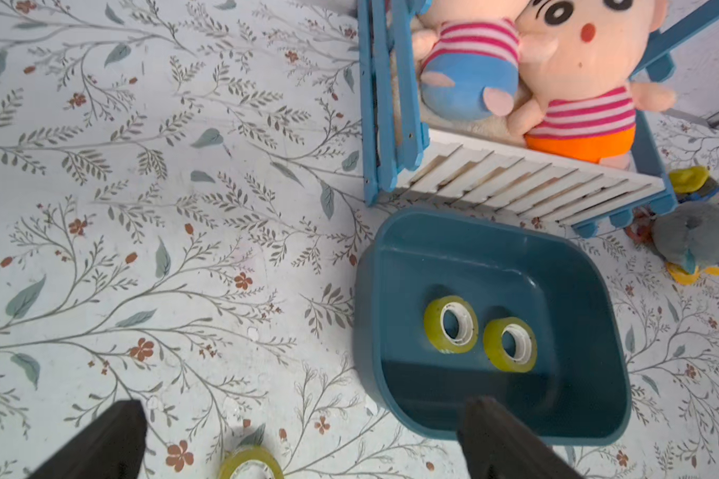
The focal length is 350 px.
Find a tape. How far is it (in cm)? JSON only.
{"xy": [448, 305], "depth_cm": 33.8}
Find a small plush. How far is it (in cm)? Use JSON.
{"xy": [598, 7], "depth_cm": 30.5}
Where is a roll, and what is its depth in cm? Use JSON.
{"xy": [518, 362], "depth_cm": 34.2}
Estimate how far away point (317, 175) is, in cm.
36.0
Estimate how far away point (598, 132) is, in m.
0.343
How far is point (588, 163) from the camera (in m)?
0.335
